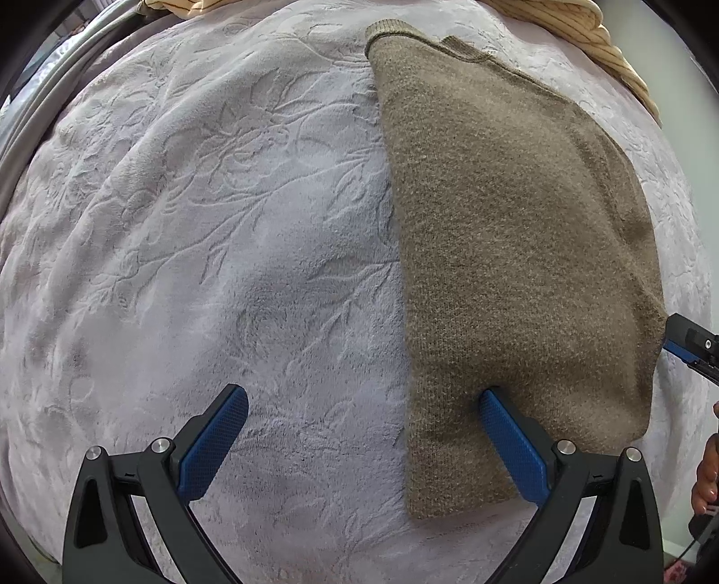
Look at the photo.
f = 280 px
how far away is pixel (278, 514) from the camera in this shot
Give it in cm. approximately 13 centimeters
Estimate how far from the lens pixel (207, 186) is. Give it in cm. approximately 15 centimeters
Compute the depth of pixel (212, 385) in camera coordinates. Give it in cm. approximately 14 centimeters
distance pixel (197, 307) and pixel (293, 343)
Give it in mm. approximately 64 millimeters
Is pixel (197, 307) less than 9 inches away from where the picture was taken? yes
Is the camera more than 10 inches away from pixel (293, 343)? no
